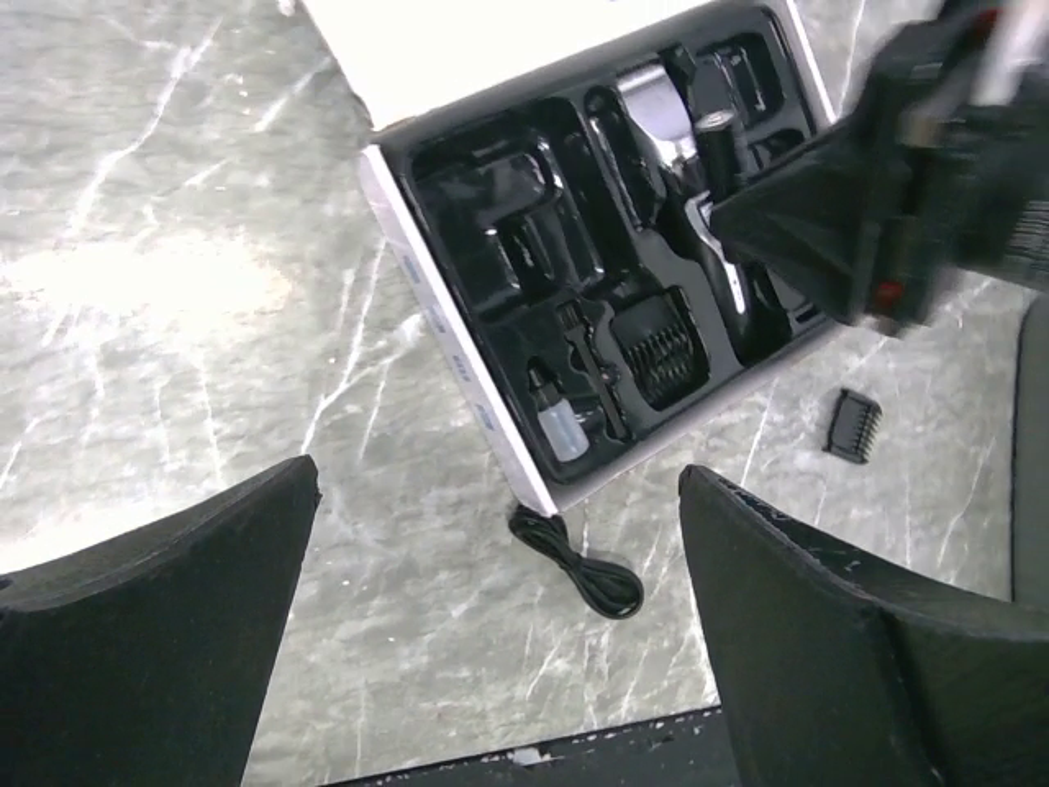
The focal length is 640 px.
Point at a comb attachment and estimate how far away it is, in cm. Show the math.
Location: (656, 353)
Opposite edges: (641, 300), (686, 395)
Apparent size = sqrt((686 - 641)^2 + (395 - 300)^2) = 105 px
Actual size: about 6.1 cm
Distance = focal length * actual size / apparent size = 640 * 6.1 / 105 = 37.2 cm
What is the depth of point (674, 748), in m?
0.44
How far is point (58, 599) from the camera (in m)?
0.07
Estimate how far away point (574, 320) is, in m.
0.35
